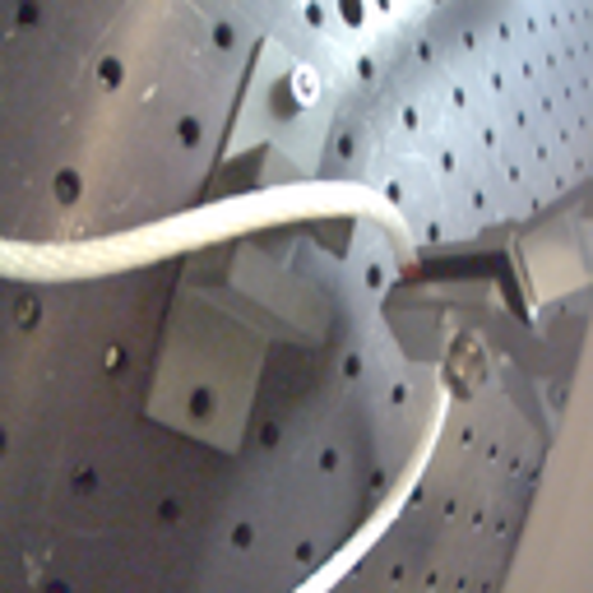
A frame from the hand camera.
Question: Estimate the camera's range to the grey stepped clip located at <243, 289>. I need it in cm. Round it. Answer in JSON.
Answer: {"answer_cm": 10}

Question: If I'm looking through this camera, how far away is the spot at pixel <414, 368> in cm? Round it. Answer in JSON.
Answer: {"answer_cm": 18}

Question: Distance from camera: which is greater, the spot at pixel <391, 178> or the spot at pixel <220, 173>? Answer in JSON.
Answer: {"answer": "spot at pixel <391, 178>"}

